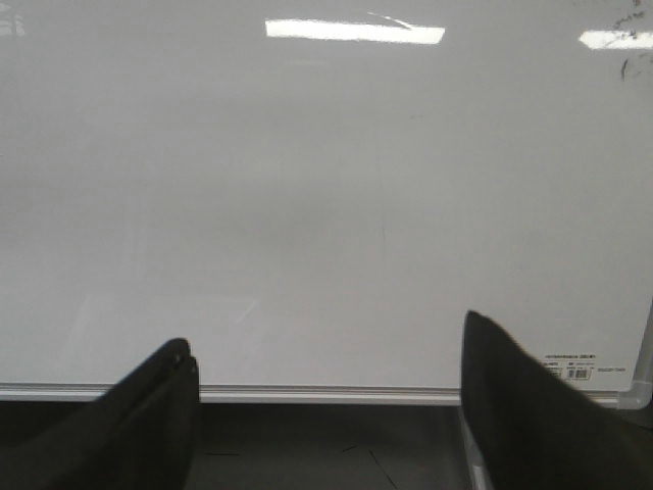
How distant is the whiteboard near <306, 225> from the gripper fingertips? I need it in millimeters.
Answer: approx. 297 millimeters
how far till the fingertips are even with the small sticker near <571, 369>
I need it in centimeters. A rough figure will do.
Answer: approx. 29 centimeters
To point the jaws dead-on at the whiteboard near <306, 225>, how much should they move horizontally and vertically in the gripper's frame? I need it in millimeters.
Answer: left by 19 millimeters, down by 67 millimeters
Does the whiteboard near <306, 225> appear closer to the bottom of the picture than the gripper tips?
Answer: no
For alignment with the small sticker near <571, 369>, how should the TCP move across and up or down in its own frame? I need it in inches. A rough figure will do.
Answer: right by 9 inches, down by 8 inches
